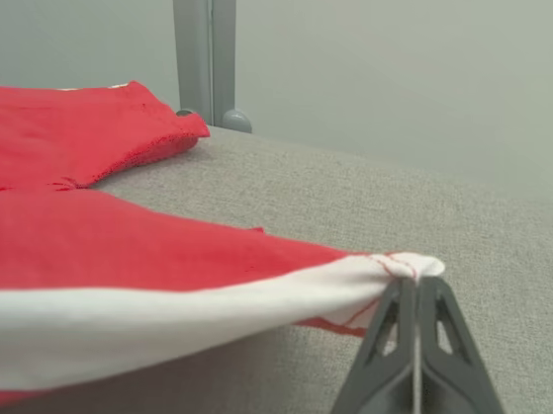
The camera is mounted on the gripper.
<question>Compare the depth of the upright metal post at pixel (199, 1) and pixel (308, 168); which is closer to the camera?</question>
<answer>Pixel (308, 168).</answer>
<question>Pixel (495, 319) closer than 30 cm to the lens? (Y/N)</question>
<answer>Y.</answer>
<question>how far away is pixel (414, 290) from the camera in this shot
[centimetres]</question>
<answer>9.7 cm.</answer>
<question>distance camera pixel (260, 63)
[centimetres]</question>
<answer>67.4 cm.</answer>
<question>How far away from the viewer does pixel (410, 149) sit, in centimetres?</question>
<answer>67.6 cm.</answer>
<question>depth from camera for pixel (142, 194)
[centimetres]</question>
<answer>28.7 cm.</answer>
